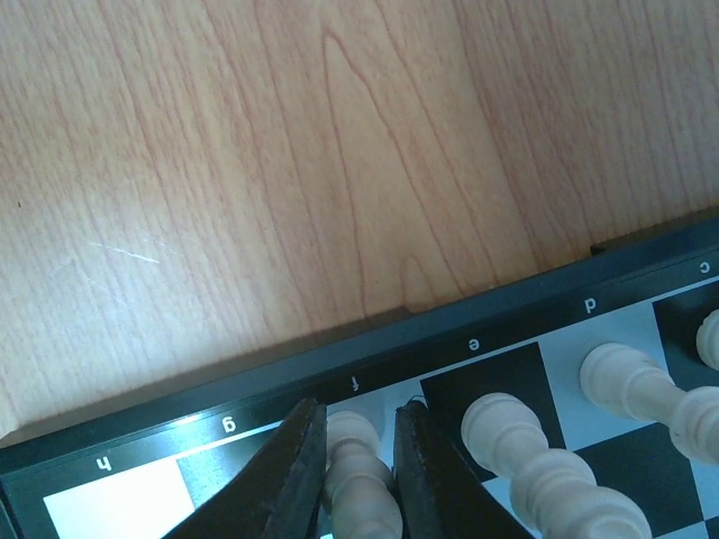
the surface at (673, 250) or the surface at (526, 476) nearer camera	The surface at (526, 476)
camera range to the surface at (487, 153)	12.2 centimeters
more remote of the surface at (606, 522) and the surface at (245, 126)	The surface at (245, 126)
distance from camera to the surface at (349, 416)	10.7 centimeters
